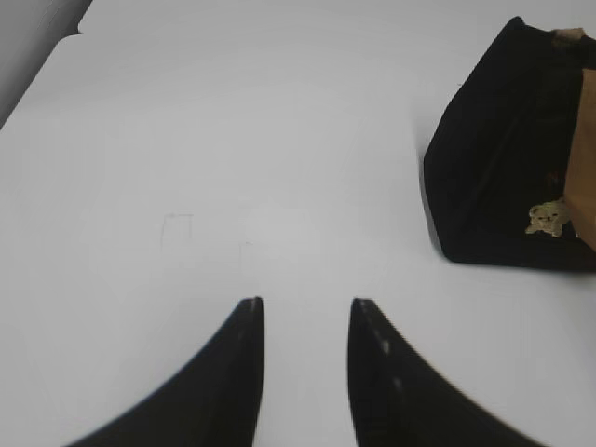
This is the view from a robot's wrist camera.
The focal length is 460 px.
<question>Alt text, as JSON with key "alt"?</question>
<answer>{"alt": "Two dark gripper fingers over a mostly bare white surface, with a black object at the right edge"}</answer>
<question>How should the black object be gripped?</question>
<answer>Close the gripper on one of its upright edges, gently in case it bends.</answer>
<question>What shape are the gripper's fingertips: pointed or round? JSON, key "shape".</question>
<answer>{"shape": "pointed"}</answer>
<question>Looking at this photo, what's the depth of the table at (121, 140) in cm? Leave out the unit.</question>
<answer>60.9</answer>
<question>Range to the point at (507, 178) in cm? Leave out the unit.</question>
<answer>42.3</answer>
<question>depth from camera for the spot at pixel (354, 47)
In cm, please. Leave out the unit.</question>
<answer>79.9</answer>
